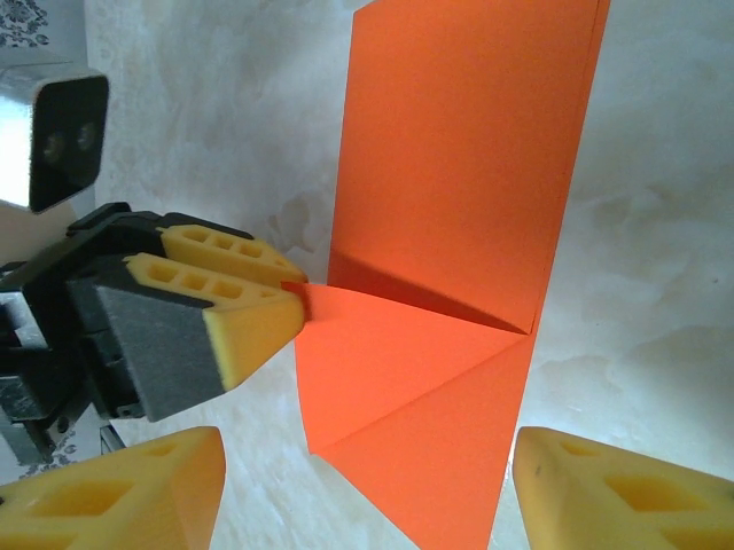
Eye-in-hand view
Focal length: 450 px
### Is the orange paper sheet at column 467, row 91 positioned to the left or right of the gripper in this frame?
right

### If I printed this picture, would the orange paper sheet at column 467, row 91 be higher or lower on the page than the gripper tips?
higher

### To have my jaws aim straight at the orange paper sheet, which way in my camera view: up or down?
up

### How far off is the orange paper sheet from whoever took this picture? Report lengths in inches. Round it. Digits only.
6

